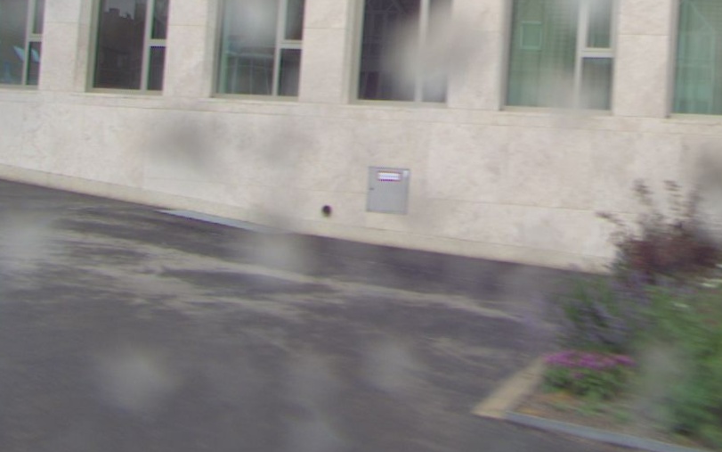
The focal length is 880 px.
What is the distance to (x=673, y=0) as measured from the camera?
1313cm

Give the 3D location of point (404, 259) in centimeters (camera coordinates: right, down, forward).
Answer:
(66, 47, 1282)

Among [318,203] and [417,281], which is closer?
[417,281]

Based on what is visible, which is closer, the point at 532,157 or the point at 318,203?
the point at 532,157

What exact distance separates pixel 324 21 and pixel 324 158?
7.49 feet

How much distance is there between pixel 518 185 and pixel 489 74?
6.00 ft

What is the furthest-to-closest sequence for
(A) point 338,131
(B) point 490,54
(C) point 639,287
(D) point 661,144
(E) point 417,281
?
(A) point 338,131 → (B) point 490,54 → (D) point 661,144 → (E) point 417,281 → (C) point 639,287

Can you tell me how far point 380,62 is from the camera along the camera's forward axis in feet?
50.2

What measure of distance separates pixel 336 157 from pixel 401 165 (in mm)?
1207

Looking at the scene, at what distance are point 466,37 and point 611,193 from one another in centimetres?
344

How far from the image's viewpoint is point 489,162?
1420 centimetres

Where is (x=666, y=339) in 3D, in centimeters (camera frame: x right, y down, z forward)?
(204, 74, 567)

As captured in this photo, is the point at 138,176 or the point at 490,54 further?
the point at 138,176

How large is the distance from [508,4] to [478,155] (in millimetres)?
2517

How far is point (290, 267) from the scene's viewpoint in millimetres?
10912

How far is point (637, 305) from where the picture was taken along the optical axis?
6.11 metres

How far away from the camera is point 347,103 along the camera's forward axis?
15474 mm

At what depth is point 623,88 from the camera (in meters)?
13.3

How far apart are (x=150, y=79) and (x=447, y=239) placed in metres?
6.63

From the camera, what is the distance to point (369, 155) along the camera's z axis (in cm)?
1509

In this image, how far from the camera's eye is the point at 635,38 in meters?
13.2

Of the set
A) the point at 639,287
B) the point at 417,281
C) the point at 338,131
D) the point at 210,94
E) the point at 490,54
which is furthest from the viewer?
the point at 210,94

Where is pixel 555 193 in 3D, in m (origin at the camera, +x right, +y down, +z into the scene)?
(3.12, -0.48, 13.75)
